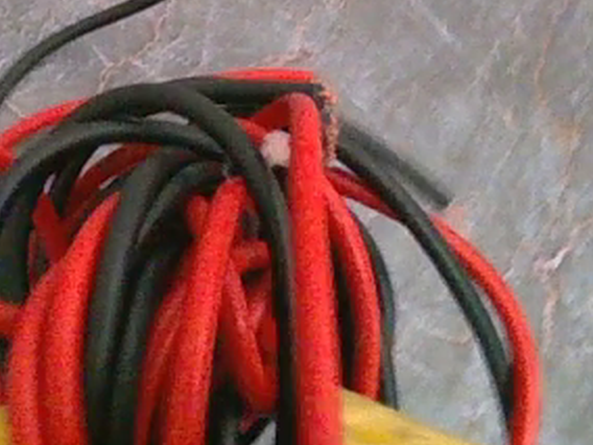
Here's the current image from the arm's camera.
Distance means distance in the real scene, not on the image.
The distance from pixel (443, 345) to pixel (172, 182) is thirteen centimetres.
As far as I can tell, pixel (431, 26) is twenty-three centimetres from the camera.
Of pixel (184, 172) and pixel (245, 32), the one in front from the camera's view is pixel (184, 172).
